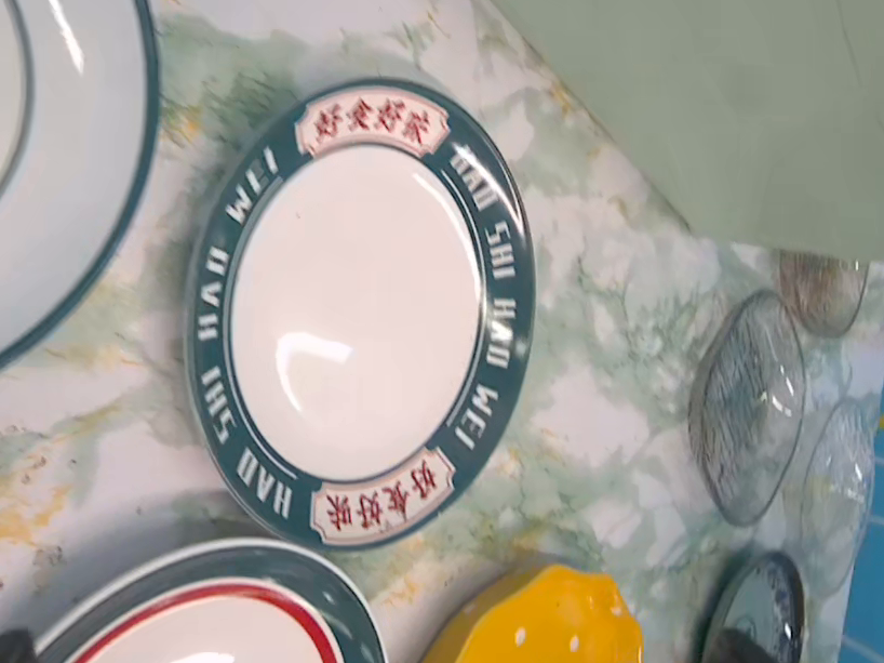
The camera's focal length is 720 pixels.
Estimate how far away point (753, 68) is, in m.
0.292
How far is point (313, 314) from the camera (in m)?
0.303
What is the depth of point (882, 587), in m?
0.720
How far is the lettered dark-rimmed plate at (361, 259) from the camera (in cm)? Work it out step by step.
True span ≈ 18.9 cm
Edge pixels: (360, 80), (360, 546)
Apparent span = 546 - 80 = 466 px
Depth = focal length × true span / apparent span = 720 × 18.9 / 466 = 29.2 cm
